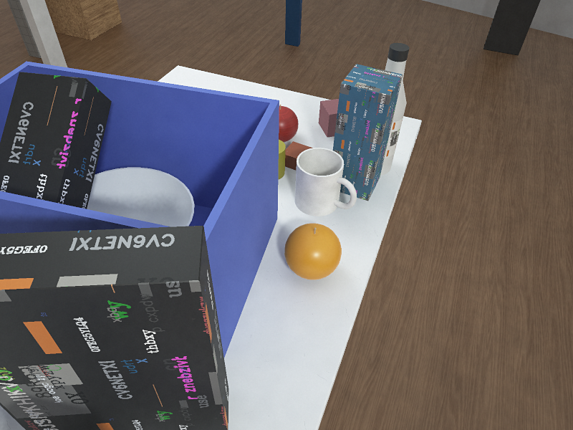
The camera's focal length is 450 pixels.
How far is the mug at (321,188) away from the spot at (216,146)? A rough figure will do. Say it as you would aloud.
one hundred seventy-five millimetres
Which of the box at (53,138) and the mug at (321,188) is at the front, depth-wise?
the box
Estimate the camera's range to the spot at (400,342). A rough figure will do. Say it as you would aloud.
one thousand four hundred twenty-one millimetres
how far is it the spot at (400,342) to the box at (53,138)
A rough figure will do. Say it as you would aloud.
one thousand two hundred eight millimetres
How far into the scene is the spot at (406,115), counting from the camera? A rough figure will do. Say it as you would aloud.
two thousand three hundred eighty millimetres
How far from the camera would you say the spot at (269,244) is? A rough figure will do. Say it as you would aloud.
six hundred ninety-nine millimetres
